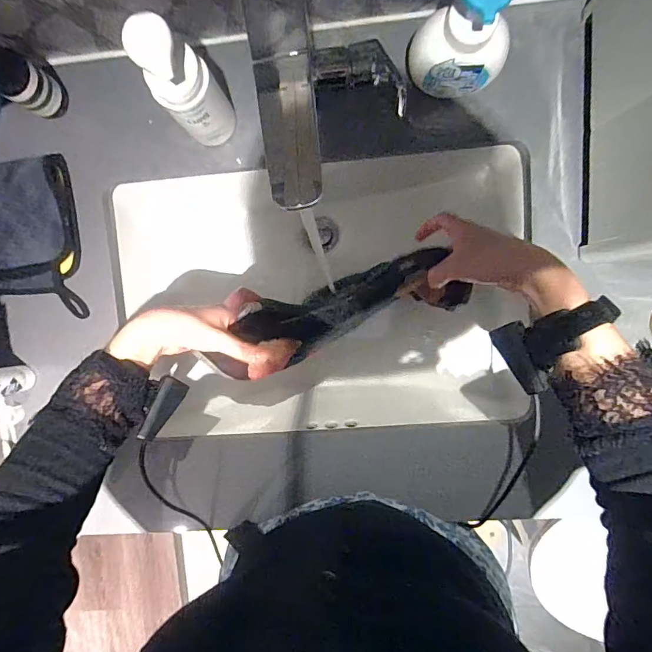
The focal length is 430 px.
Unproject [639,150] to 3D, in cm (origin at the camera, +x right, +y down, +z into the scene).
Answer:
(28.5, -15.8, 40.3)

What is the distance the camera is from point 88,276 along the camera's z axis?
537mm

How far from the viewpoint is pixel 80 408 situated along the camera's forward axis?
36.0 cm

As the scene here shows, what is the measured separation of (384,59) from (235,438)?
1.470ft

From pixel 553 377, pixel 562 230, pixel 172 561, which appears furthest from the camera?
pixel 172 561

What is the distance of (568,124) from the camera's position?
496mm

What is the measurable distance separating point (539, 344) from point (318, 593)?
0.270m

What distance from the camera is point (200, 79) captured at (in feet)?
1.322

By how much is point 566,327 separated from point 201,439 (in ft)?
1.392

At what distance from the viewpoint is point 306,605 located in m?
0.251

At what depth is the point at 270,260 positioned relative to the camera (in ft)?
2.215

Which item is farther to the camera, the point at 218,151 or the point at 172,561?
the point at 172,561

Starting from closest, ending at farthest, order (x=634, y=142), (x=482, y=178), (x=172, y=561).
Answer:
(x=634, y=142) → (x=482, y=178) → (x=172, y=561)

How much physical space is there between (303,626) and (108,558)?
1.607 m

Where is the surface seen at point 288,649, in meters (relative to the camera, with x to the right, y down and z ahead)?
(-0.020, 0.173, 0.218)

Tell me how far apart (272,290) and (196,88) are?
1.060 feet

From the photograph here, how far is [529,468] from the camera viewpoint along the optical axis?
20.47 inches

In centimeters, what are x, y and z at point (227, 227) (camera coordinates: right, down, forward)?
(-14.9, -14.8, 65.4)

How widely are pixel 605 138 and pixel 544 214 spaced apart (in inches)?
3.51

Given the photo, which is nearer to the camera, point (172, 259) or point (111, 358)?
point (111, 358)

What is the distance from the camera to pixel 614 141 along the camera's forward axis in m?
0.433

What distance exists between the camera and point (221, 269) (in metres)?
0.661

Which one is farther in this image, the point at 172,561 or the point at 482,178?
the point at 172,561
